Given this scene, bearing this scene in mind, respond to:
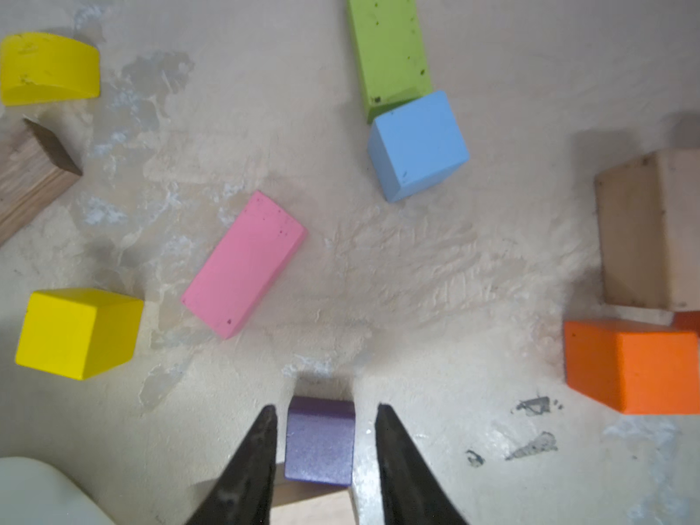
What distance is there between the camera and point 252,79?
6.00 inches

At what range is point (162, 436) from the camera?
14.3cm

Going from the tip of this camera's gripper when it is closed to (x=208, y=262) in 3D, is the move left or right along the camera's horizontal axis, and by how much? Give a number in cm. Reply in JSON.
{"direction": "left", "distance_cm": 6.0}

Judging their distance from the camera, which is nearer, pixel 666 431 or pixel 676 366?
pixel 676 366

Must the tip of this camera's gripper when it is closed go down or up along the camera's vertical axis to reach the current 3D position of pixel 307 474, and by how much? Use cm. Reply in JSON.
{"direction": "down", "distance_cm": 3.8}

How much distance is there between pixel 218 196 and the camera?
5.88 inches

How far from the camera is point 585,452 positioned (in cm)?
15.1

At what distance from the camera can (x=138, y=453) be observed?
143mm

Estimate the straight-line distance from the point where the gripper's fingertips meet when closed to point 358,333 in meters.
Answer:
0.057

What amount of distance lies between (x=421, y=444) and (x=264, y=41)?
0.209m

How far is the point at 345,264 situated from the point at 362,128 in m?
0.066

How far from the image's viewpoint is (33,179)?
0.433 feet

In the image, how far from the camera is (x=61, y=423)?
142 millimetres

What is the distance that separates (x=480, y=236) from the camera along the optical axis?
153 millimetres

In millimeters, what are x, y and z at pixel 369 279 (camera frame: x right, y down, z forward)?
(9, 8, 150)

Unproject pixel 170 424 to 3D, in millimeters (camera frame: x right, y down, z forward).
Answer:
(-92, 77, 144)

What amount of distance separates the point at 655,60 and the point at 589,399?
0.162m

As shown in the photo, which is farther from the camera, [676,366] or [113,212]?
[113,212]

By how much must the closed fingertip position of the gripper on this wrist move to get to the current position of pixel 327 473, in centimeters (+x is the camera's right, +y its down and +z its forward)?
(-0.4, 3.7, 3.6)

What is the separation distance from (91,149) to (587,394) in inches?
10.55

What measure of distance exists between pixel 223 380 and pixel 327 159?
118 mm

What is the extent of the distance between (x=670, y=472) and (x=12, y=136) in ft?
1.152

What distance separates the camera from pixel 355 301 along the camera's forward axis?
0.491ft

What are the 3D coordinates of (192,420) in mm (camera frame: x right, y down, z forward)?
(-80, 75, 144)
